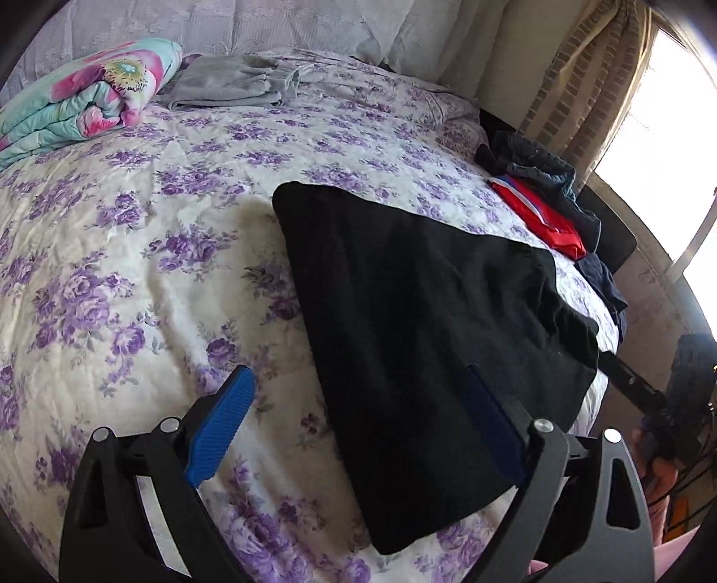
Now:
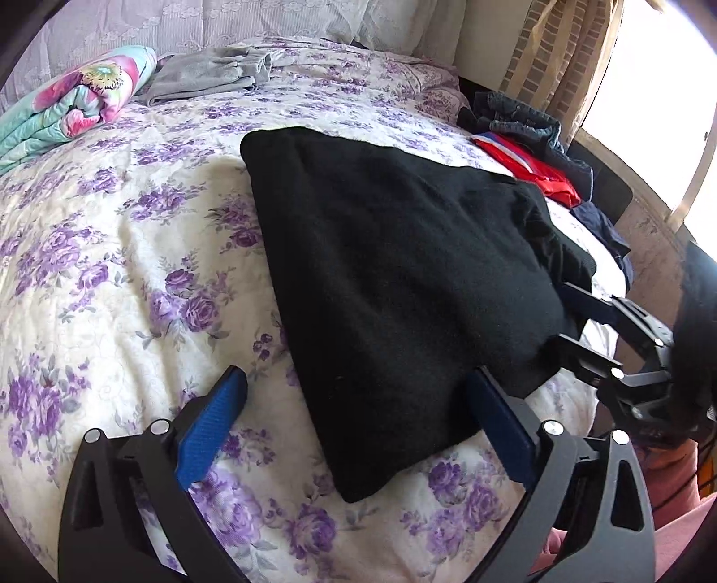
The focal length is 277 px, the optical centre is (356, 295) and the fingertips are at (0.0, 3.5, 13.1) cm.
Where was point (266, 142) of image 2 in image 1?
[303, 201]
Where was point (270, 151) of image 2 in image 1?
[306, 213]
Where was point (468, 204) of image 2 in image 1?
[488, 278]
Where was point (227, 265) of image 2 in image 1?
[268, 339]
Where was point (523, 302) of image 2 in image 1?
[528, 382]
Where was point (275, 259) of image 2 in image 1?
[313, 335]
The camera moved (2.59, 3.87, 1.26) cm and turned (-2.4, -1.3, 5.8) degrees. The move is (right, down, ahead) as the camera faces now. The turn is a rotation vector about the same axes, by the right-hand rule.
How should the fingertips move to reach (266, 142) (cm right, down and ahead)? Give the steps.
Match in image 1: (303, 201)
Lens distortion: too large to triangulate
Depth ≈ 16.6 cm
Right of the camera ≈ -6.3 cm
Down from the camera ≈ -10.7 cm
From the fingertips = (right, down, depth) - fingertips = (-6.3, -10.7, 16.6) - (0.0, 3.5, 13.1) = (-6.3, -14.2, 3.5) cm
If I closed now, would that point be between the fingertips? no
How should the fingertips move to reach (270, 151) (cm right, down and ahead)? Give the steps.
Match in image 1: (306, 213)
Lens distortion: too large to triangulate
Depth ≈ 16.0 cm
Right of the camera ≈ -5.7 cm
Down from the camera ≈ -9.6 cm
From the fingertips = (right, down, depth) - fingertips = (-5.7, -9.6, 16.0) - (0.0, 3.5, 13.1) = (-5.7, -13.1, 2.9) cm
If I closed now, would that point be between the fingertips? no
